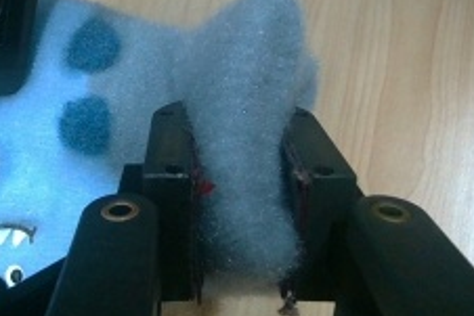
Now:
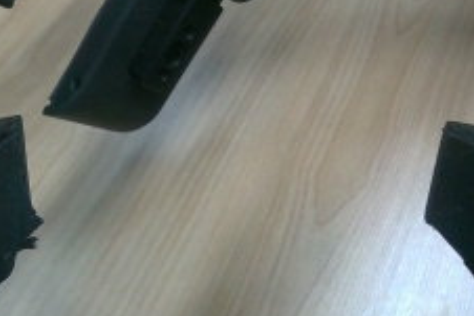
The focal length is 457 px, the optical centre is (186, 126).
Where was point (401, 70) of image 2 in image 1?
[431, 30]
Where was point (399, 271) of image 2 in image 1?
out of view
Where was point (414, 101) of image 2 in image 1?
[454, 62]
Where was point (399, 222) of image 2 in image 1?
[471, 204]
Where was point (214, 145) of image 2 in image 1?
hidden
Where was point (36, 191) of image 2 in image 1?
hidden
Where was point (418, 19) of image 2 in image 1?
out of view
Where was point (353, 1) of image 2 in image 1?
out of view
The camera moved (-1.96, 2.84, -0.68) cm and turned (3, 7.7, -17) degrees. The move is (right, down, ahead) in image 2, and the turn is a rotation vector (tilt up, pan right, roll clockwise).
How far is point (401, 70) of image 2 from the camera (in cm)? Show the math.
In image 1: (431, 30)
Lens distortion: small
Without the rotation = (431, 30) rotated by (-3, -7.7, 17) degrees = (369, 121)
Parallax in y = 121 - 70 = 51 px
Pixels from centre = 121 - 126 = -5 px
Depth = (focal length * move down - pixels from centre * move ahead) / parallax = (457 * 2.84 - (-5) * (-0.68)) / 51 = (1297.88 - 3.4) / 51 = 1294.48 / 51 = 25.4 cm
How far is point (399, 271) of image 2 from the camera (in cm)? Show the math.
In image 1: out of view, so can't triangulate
Depth: about 19.5 cm
